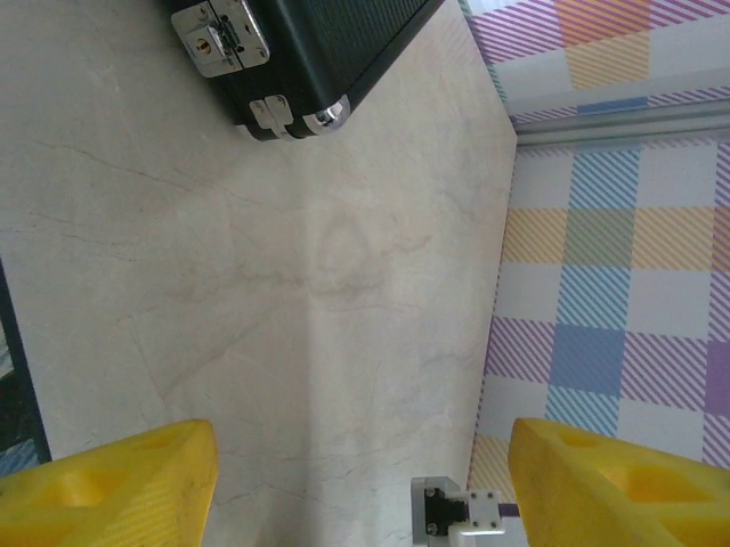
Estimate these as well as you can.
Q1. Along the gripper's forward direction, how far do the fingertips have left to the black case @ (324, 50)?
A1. 0.134 meters

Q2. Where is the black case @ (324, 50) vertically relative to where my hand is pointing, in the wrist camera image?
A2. 0.075 meters up

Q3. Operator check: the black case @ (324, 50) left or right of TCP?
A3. left

